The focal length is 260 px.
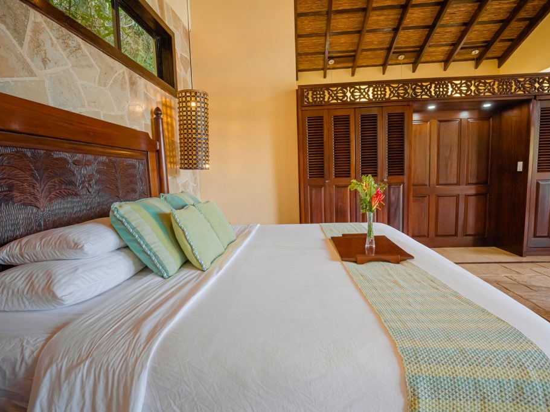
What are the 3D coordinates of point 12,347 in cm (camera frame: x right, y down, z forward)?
(-77, 41, 72)

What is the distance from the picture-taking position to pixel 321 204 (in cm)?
334

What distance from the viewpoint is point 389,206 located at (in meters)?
3.34

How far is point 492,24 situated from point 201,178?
182 inches

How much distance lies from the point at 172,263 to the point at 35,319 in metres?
0.50

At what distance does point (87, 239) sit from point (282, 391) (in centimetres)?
90

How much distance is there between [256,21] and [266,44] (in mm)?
304

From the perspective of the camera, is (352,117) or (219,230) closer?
(219,230)

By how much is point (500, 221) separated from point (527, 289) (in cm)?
168

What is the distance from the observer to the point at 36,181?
1.12 m

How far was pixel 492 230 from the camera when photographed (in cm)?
387

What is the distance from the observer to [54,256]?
3.12 feet

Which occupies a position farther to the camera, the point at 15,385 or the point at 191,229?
the point at 191,229

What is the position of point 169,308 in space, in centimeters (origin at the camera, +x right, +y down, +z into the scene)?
(-37, 36, 88)

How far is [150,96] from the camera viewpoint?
2305 mm

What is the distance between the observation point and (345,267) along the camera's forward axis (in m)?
1.28

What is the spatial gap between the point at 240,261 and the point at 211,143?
2.50 meters

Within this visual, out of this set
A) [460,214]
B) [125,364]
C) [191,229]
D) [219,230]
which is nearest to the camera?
[125,364]

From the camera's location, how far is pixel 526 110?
328 cm

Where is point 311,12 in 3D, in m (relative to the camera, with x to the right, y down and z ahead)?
(0.47, -2.53, 3.39)

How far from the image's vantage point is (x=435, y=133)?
148 inches

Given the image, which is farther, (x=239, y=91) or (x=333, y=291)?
(x=239, y=91)

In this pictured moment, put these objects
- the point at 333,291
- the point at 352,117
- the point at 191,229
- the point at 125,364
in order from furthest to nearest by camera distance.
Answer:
the point at 352,117 → the point at 191,229 → the point at 333,291 → the point at 125,364
